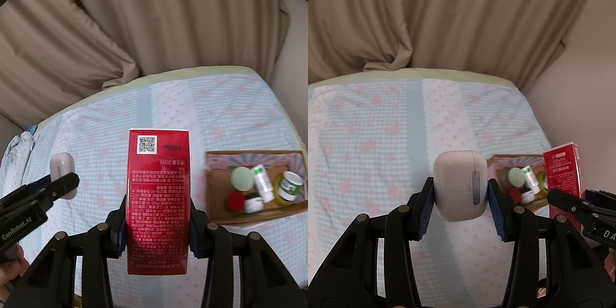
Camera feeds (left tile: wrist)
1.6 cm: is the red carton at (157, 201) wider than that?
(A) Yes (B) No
A

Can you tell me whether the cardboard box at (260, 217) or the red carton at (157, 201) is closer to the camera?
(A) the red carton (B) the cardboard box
A

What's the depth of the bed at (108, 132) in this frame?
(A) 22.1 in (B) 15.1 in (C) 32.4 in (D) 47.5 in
A

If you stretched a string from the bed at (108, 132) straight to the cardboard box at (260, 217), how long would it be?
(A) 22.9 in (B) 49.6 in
A

